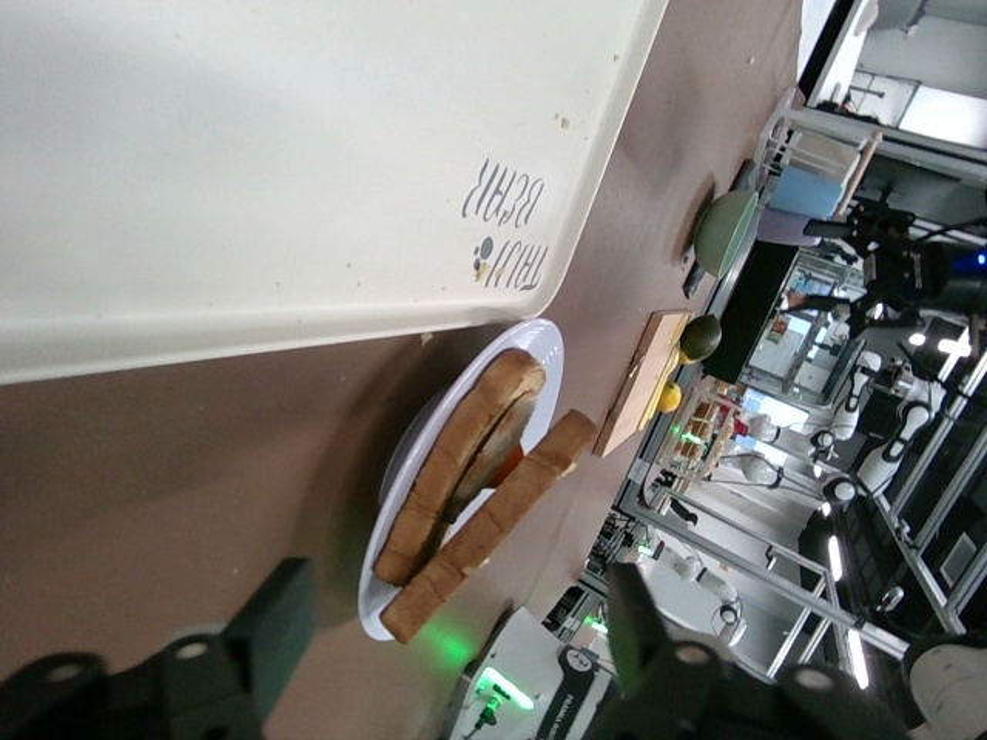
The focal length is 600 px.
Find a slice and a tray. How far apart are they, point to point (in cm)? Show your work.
Slice: at (566, 440), depth ~ 29.4 cm
Tray: at (249, 176), depth ~ 17.6 cm
Gap in the image plane ~ 14.0 cm
Depth gap = 29.4 - 17.6 = 11.8 cm
Straight-line distance = sqrt(gap in the image plane**2 + depth gap**2) = sqrt(14.0**2 + 11.8**2) = 18.3 cm
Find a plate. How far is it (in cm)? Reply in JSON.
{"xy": [535, 335], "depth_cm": 35.9}
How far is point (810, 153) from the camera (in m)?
1.055
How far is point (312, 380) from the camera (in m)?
0.246
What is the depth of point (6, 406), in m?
0.145
